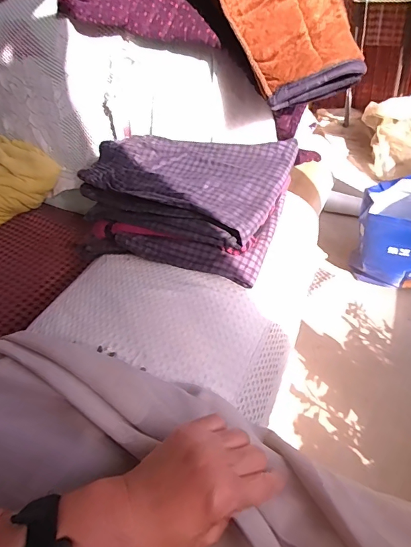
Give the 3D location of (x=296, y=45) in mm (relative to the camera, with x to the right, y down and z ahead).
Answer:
(129, -324, 546)

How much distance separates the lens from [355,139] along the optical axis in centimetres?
211.8

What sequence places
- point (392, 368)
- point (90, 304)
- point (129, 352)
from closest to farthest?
point (129, 352) < point (90, 304) < point (392, 368)

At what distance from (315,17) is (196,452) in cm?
56.3

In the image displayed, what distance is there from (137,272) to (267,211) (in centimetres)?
20.8

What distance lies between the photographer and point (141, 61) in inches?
28.39

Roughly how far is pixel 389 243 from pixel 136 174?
83.9 centimetres

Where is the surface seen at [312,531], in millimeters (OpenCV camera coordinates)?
(83, 197, 339)

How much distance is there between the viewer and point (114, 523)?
12.73 inches

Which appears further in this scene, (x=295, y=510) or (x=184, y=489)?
(x=295, y=510)

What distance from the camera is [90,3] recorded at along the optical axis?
27.38 inches

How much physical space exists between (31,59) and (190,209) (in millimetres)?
574

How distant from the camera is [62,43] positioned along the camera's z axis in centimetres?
77.0

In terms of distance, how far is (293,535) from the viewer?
342 mm

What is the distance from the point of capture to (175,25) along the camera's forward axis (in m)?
0.641

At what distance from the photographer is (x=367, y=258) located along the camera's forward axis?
1.261 meters

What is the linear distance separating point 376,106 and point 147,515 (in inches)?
78.95

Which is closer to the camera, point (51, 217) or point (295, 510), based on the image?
point (295, 510)

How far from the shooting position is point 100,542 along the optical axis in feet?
1.042

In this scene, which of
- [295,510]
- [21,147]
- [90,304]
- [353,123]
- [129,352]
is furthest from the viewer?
[353,123]

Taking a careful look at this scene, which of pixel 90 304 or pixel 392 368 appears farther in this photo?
pixel 392 368

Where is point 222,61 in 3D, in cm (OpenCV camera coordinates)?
(2.8, -35.6, 64.9)

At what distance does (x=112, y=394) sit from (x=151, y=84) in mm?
566
